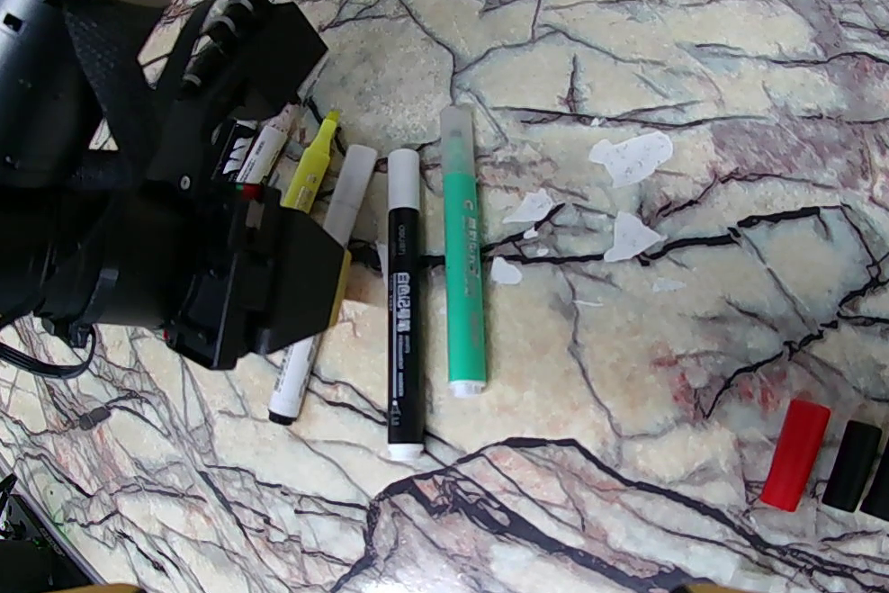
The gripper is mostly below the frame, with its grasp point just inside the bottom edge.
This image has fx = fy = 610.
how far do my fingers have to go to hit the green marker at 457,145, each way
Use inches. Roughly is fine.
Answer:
right: 1, up: 1 and forward: 8
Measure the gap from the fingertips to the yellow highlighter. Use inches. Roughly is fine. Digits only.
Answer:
10
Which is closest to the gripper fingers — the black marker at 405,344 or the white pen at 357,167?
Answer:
black marker
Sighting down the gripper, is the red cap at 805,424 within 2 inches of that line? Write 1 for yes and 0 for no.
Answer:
0
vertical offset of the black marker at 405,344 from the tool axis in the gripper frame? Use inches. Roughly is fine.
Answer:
down: 2
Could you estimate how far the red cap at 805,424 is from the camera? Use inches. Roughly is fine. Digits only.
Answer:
7
